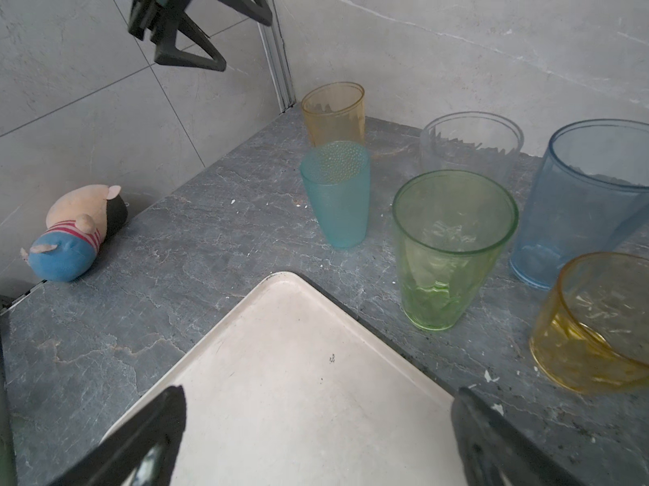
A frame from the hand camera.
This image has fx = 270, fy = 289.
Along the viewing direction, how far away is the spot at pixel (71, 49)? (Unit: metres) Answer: 0.428 metres.
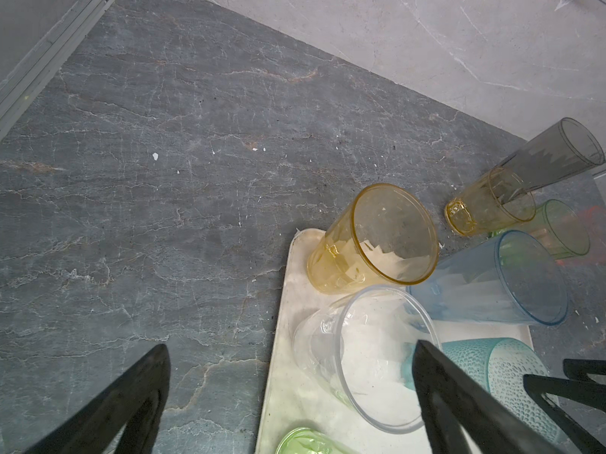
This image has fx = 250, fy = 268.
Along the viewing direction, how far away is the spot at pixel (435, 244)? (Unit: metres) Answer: 0.222 metres.
